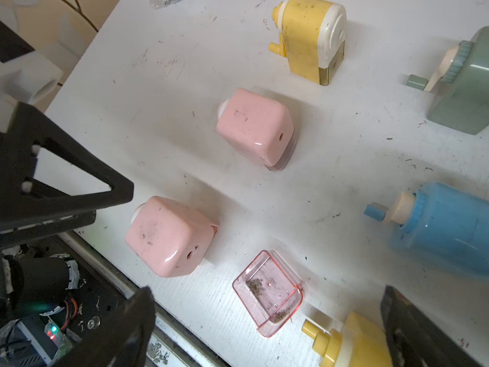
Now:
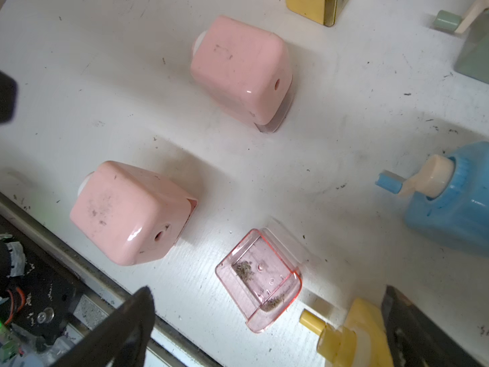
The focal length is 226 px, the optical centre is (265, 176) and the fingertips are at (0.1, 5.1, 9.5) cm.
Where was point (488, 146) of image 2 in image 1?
[436, 185]
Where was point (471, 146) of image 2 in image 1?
[428, 184]
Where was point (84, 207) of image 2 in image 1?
[136, 231]
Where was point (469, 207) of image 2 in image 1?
[424, 232]
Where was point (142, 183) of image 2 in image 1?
[179, 213]
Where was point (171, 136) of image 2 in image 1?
[198, 174]
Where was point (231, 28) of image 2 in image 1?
[247, 97]
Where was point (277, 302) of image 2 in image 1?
[284, 315]
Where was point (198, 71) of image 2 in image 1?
[222, 129]
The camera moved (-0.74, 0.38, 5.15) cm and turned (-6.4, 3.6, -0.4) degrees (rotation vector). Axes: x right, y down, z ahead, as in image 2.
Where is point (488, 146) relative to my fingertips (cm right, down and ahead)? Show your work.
Match in image 1: (436, 185)
Lens distortion: small
With the camera's turn undone = (436, 185) rotated by (6.4, -3.6, 0.4) degrees = (415, 161)
Shift in x = 415 - 488 = -73 px
Pixels from centre = 415 - 265 = 150 px
Depth = (focal length × move right - pixels from centre × move ahead) / shift = (226 × (-0.74) - 150 × 5.15) / (-73) = (-167.24 - 772.5) / (-73) = -939.74 / (-73) = 12.9 cm
Right of the camera = (x - centre x) × depth / focal length = (488 - 265) × 12.9 / 226 = 12.7 cm
Down from the camera = (y - centre y) × depth / focal length = (146 - 176) × 12.9 / 226 = -1.7 cm
From the fingertips = (right, down, depth) - fingertips = (12.7, -1.7, 12.9) - (0.1, 5.1, 9.5) = (12.6, -6.8, 3.4) cm
Would the fingertips close on that exact spot? no
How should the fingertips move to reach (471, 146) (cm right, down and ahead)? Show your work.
Match in image 1: (428, 184)
Lens distortion: small
With the camera's turn undone = (428, 184) rotated by (6.4, -3.6, 0.4) degrees = (408, 160)
Shift in x = 408 - 471 = -63 px
Pixels from centre = 408 - 265 = 143 px
Depth = (focal length × move right - pixels from centre × move ahead) / shift = (226 × (-0.74) - 143 × 5.15) / (-63) = (-167.24 - 736.45) / (-63) = -903.69 / (-63) = 14.3 cm
Right of the camera = (x - centre x) × depth / focal length = (471 - 265) × 14.3 / 226 = 13.0 cm
Down from the camera = (y - centre y) × depth / focal length = (146 - 176) × 14.3 / 226 = -1.9 cm
From the fingertips = (right, down, depth) - fingertips = (13.0, -1.9, 14.3) - (0.1, 5.1, 9.5) = (12.9, -7.0, 4.8) cm
Would the fingertips close on that exact spot? no
